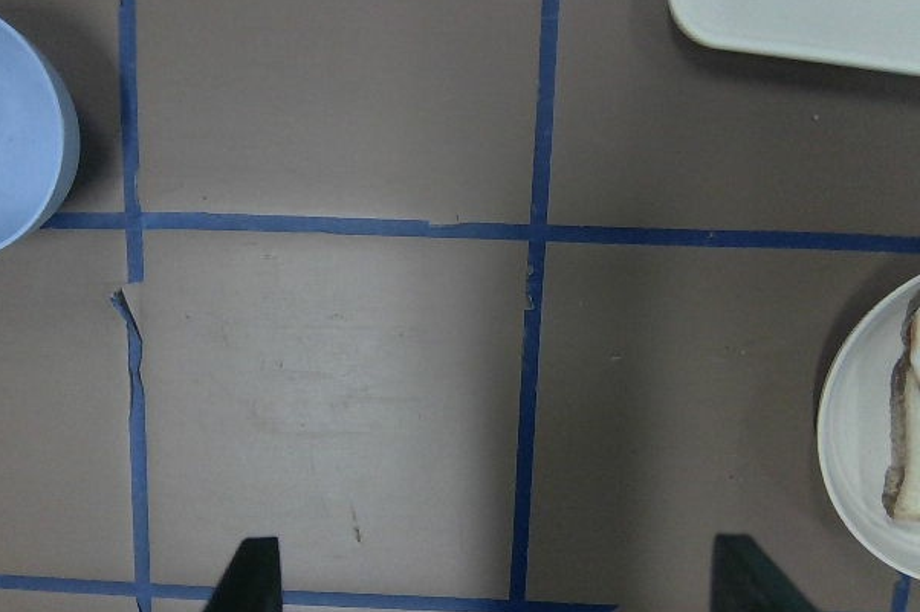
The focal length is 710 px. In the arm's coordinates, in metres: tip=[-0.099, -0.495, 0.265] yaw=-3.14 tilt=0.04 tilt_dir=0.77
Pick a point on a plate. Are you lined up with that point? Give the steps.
Plate: pixel (853, 411)
Going straight down, the gripper lands at: (470, 333)
Offset right in the image ≈ 0.229 m
Offset up in the image ≈ -0.047 m
Image right, in the arm's axes = (cos(yaw), sin(yaw)) = (cos(-3.14), sin(-3.14)) = (-1.000, -0.002)
Image up, in the arm's axes = (-sin(yaw), cos(yaw)) = (0.002, -1.000)
Move = offset right · image right + offset up · image up = 0.229 · (-1.000, -0.002) + (-0.047) · (0.002, -1.000) = (-0.229, 0.047) m
Target = tip + move = (-0.099, -0.495) + (-0.229, 0.047) = (-0.328, -0.448) m
Distance to move = √((-0.229)² + 0.047²) = 0.234 m
Lined up (within 0.02 m)? 0.234 ≥ 0.02, so no
